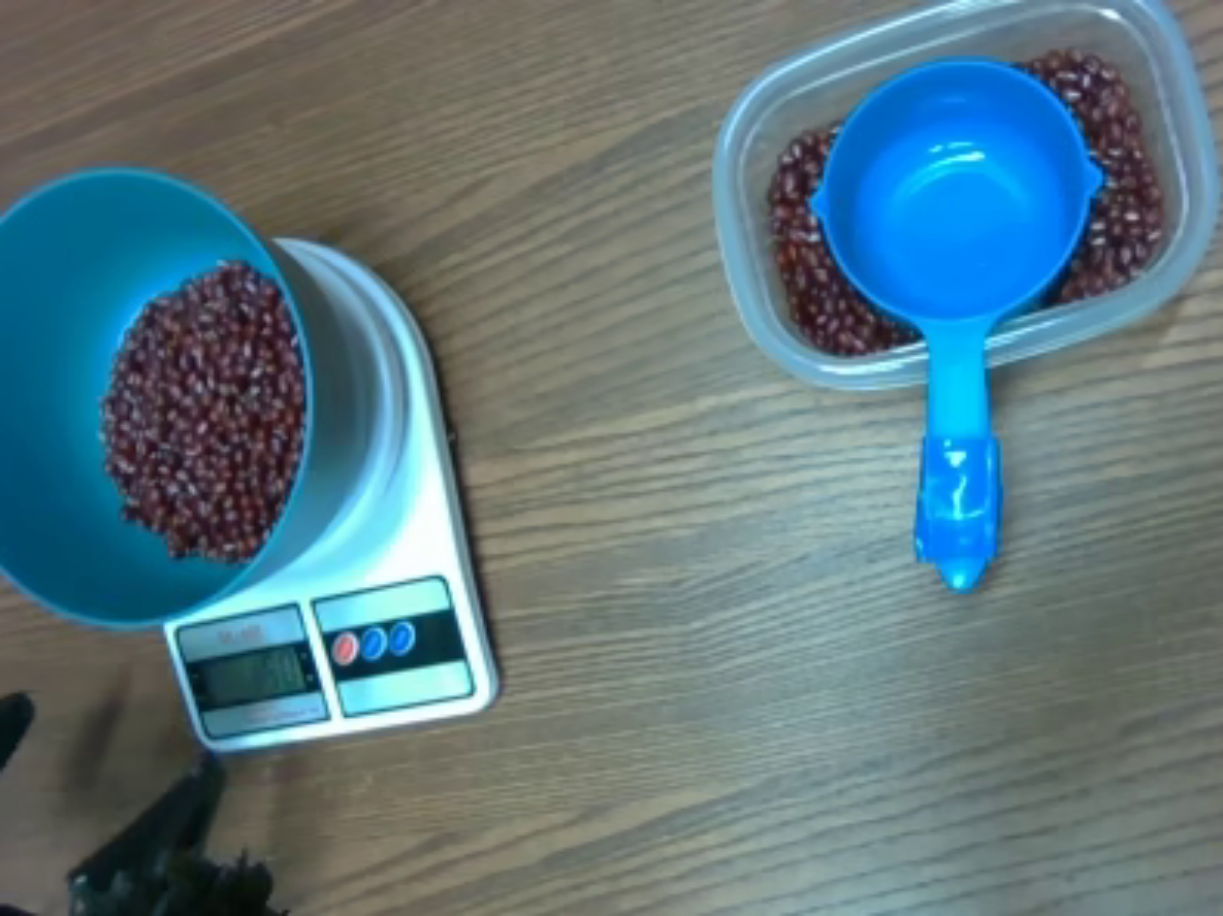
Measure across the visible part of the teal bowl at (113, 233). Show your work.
Actual span ≈ 16.4 cm
Opposite edges: (36, 193), (234, 589)
Apparent span = √((234 − 36)² + (589 − 193)²) = 443 px
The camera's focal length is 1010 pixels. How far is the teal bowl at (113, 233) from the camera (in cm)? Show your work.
Depth = focal length × actual span / apparent span = 1010 × 16.4 / 443 = 37.4 cm
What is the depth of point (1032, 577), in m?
0.399
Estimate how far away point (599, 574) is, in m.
0.437
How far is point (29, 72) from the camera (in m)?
0.489
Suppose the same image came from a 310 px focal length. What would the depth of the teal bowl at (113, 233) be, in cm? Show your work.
Depth = focal length × actual span / apparent span = 310 × 16.4 / 443 = 11.5 cm
